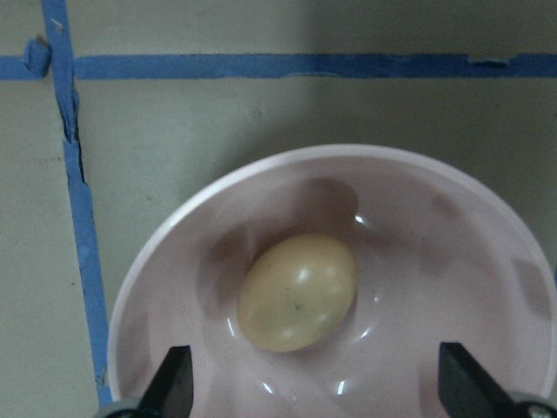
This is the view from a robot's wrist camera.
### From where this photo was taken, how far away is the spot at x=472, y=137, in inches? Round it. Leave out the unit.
7

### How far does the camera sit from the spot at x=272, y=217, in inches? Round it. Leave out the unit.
7

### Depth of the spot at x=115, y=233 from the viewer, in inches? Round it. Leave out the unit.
8

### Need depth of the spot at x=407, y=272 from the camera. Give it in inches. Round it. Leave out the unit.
7

